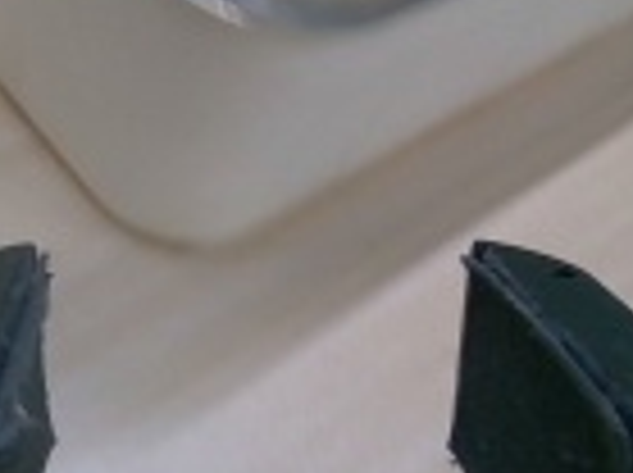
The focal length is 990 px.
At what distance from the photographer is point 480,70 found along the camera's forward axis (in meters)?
0.265

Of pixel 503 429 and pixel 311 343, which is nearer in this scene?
pixel 503 429

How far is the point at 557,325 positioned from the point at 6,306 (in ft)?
0.160

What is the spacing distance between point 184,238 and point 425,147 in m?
0.085

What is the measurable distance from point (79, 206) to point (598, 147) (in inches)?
6.28

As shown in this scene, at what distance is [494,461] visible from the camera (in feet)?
0.318

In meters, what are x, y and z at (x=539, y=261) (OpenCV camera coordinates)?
(0.021, 0.003, 0.100)

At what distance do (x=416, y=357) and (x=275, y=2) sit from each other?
104 mm

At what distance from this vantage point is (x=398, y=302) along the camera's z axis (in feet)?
0.791

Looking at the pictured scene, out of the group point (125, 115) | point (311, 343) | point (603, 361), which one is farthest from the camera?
point (311, 343)

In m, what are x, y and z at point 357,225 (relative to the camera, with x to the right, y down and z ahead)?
(0.009, -0.003, 0.251)

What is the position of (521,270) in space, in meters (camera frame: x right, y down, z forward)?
(0.019, 0.003, 0.098)

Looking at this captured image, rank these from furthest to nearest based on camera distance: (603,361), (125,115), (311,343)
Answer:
1. (311,343)
2. (125,115)
3. (603,361)

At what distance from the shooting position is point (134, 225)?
0.711ft

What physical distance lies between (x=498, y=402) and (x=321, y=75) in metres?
0.100

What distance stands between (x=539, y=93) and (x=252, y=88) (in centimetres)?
15.4

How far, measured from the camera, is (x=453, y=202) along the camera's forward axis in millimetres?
268

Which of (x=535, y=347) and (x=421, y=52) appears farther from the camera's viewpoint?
(x=421, y=52)

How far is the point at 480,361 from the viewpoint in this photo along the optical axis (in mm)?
100

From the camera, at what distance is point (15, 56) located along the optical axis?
21.5 centimetres

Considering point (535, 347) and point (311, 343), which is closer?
point (535, 347)

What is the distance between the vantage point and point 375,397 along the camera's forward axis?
0.730 ft

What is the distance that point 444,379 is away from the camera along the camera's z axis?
234 mm
